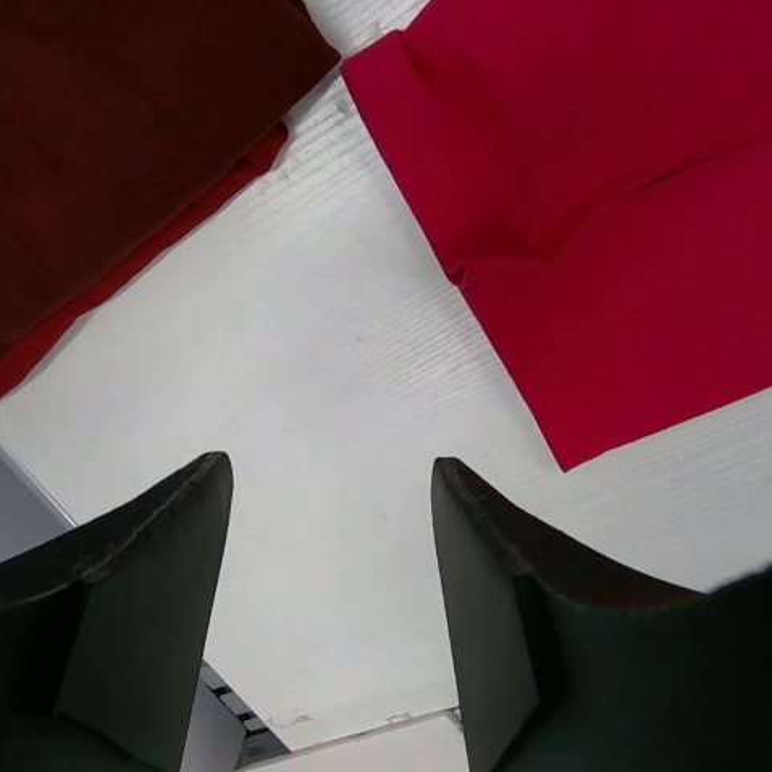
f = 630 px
### Looking at this frame, how far are the fingertips from the red cloth at 638,175?
[1] 11.2 centimeters [2] 29.9 centimeters [3] 18.3 centimeters [4] 6.8 centimeters
3

### How far are the pincers' tips from the maroon cloth at 28,134?
[1] 18.5 centimeters [2] 11.8 centimeters
1

